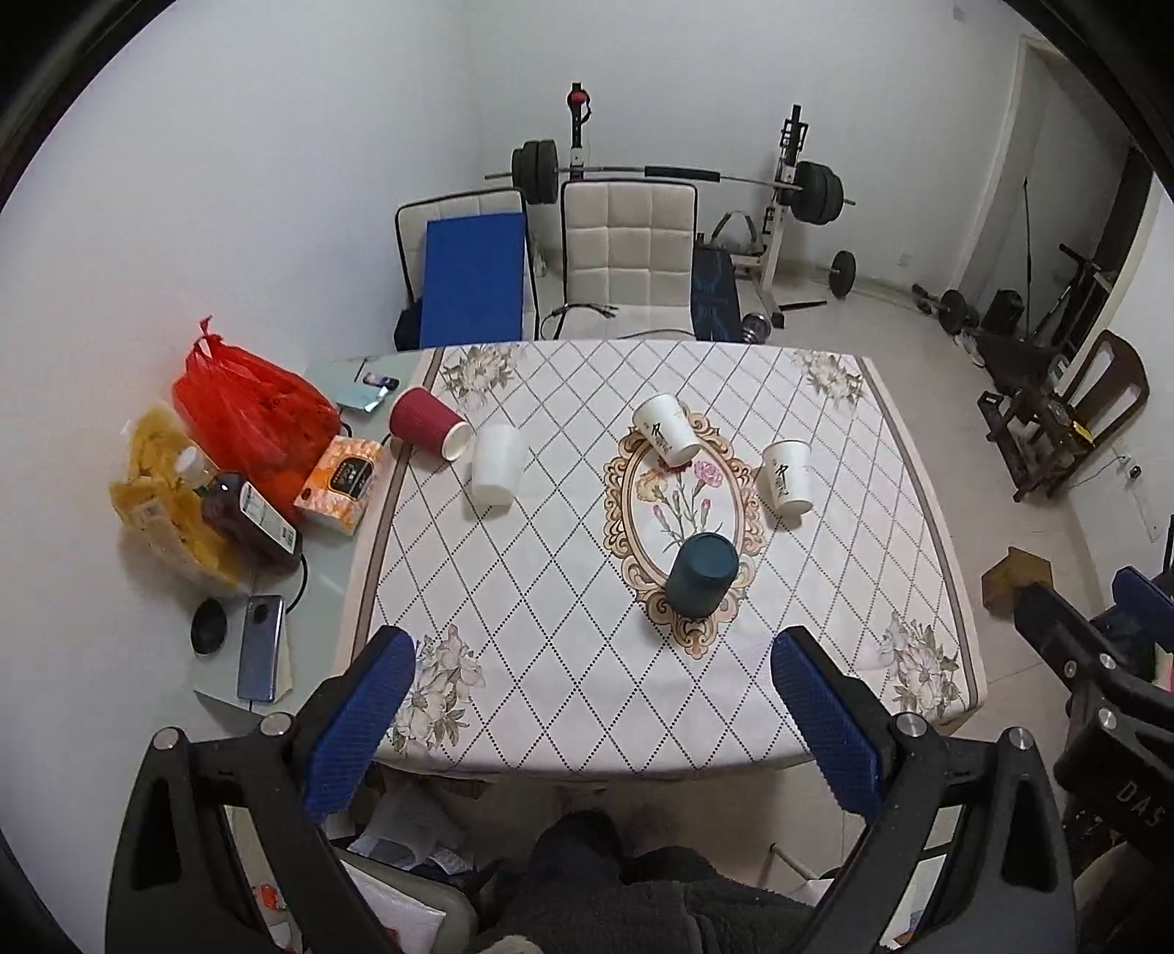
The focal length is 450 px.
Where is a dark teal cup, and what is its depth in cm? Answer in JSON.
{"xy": [701, 573], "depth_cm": 43.9}
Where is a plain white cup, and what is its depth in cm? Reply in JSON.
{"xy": [497, 465], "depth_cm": 58.1}
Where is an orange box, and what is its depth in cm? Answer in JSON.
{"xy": [343, 474], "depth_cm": 58.8}
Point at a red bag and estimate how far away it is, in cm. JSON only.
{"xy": [246, 419], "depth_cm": 51.1}
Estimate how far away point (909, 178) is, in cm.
158.9
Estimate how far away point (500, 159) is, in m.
1.759
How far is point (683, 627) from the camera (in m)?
0.516
